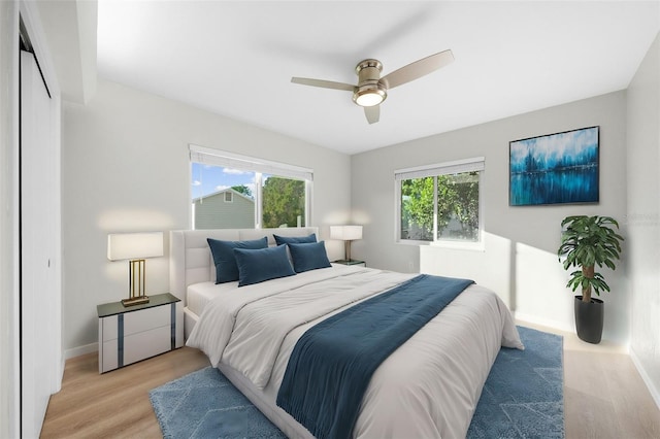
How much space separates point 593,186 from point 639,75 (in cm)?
106

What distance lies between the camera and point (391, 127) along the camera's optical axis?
3.83 m

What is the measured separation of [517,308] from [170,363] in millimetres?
3925

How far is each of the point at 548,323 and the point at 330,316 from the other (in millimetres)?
2995

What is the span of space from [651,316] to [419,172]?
2.91 meters

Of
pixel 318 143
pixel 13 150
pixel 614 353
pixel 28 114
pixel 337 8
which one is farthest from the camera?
pixel 318 143

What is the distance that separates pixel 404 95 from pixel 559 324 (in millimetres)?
3155

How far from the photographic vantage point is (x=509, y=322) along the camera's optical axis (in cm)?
252

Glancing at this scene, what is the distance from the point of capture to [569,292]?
3.10m

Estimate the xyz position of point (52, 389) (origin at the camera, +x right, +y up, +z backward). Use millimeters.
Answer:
(-2004, -1224, -1955)

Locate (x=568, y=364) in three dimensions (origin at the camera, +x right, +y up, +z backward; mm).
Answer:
(2116, -1284, -2402)

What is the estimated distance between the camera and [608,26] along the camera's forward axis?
1.87 metres

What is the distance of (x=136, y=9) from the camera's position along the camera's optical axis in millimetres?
1714

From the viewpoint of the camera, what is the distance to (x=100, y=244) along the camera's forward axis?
2557 mm

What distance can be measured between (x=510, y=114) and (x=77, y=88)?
4427 mm

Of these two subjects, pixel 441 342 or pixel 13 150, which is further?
pixel 441 342

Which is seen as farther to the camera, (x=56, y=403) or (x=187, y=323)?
(x=187, y=323)

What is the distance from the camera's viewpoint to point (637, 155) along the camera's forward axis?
2428 mm

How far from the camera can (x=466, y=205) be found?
3.97 m

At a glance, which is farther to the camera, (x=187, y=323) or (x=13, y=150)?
(x=187, y=323)

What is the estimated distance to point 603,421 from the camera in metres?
1.74

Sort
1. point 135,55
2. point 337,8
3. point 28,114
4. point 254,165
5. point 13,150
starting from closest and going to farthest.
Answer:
point 13,150, point 28,114, point 337,8, point 135,55, point 254,165

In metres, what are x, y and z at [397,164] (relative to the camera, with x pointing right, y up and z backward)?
(1.15, 0.94, -4.61)
